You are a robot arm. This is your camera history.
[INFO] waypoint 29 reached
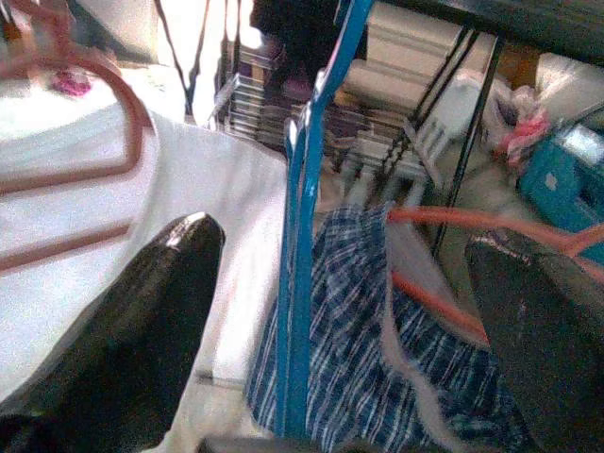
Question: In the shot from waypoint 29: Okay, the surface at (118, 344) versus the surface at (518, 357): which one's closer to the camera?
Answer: the surface at (118, 344)

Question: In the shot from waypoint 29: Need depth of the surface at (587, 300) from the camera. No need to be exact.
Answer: roughly 67 millimetres

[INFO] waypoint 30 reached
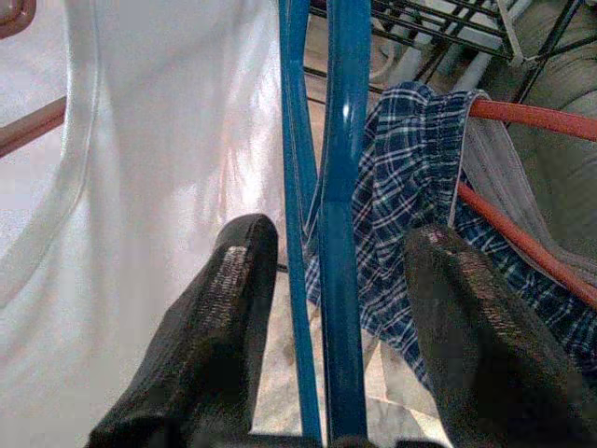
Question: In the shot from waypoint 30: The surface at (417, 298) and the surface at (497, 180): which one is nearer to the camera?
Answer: the surface at (417, 298)

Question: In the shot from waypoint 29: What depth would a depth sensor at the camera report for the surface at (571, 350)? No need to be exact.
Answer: roughly 66 millimetres

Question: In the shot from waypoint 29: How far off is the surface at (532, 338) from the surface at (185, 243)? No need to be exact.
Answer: roughly 74 millimetres

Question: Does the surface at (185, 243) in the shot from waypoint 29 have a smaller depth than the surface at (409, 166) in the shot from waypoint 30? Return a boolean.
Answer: true

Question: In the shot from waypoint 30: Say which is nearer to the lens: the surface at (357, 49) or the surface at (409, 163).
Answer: the surface at (357, 49)

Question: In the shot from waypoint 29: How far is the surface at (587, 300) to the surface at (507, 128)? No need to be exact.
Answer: roughly 1347 millimetres

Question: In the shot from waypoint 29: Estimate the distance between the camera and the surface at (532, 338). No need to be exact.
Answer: roughly 77 millimetres

